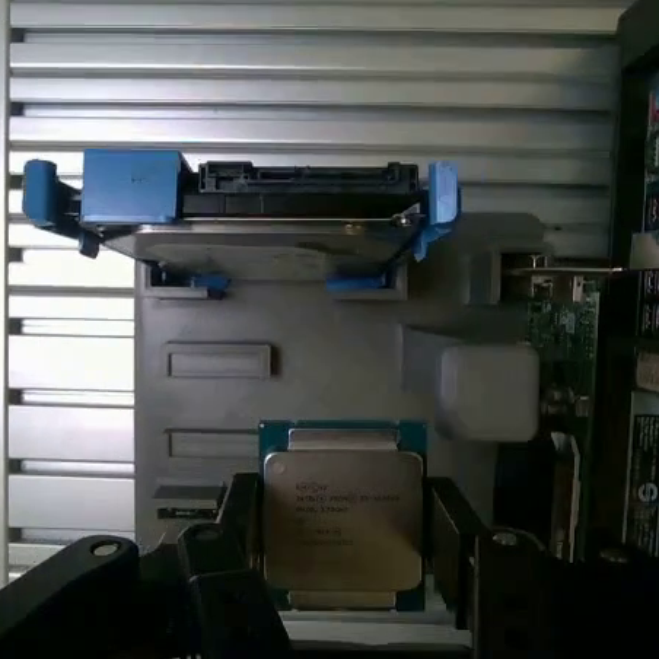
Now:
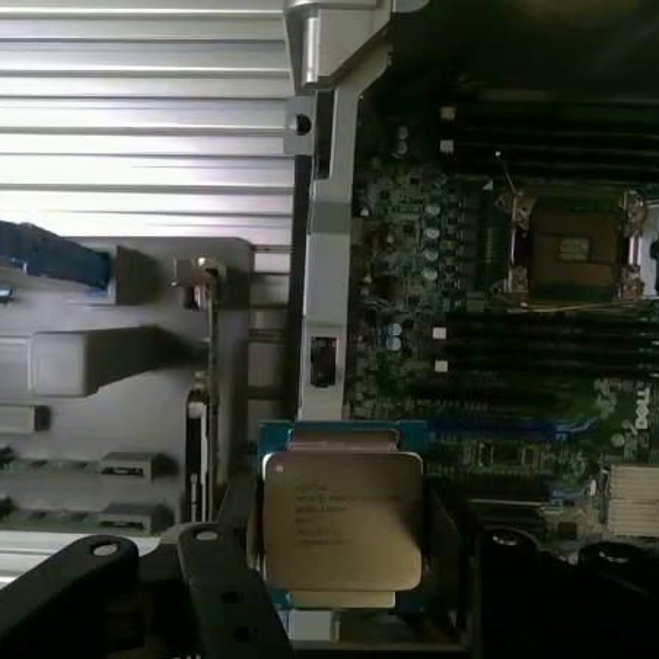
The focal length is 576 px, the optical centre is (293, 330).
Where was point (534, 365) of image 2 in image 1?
out of view
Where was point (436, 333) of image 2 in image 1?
out of view
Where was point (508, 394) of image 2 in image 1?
out of view
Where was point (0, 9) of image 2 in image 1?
out of view
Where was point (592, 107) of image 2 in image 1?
out of view
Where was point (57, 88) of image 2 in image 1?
[285, 19]
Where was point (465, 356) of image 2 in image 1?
out of view
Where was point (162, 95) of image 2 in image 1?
[424, 29]
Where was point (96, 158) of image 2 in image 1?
[337, 110]
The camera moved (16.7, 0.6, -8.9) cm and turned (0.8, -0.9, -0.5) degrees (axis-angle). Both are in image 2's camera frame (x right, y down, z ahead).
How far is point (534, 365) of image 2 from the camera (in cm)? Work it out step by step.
In image 1: out of view, so can't triangulate
Depth by eye ≈ 36.8 cm
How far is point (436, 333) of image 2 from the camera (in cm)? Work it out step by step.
In image 1: out of view, so can't triangulate
Depth by eye ≈ 35.4 cm
